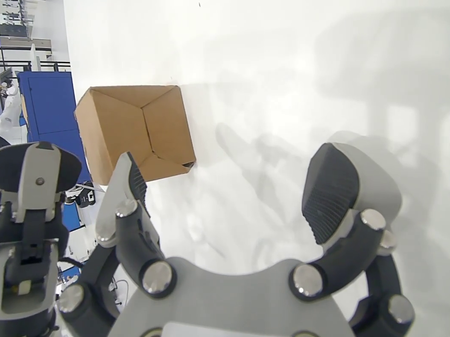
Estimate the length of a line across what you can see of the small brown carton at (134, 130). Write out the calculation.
Real span ≈ 9.8 cm
Opposite edges: (82, 142), (187, 119)
Apparent span = √((187 − 82)² + (142 − 119)²) = 107 px
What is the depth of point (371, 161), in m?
0.083
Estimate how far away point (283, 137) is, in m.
0.138
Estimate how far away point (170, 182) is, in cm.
26.0
